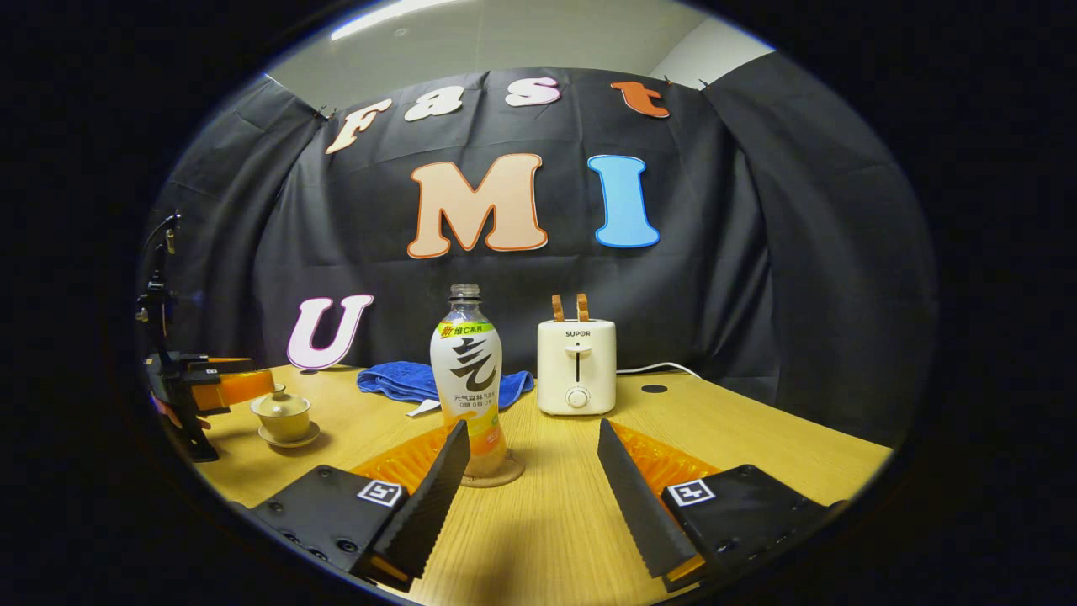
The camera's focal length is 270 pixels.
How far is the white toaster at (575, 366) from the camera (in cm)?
45.1
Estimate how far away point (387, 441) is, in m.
0.296
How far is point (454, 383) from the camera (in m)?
0.220
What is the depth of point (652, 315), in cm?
67.2
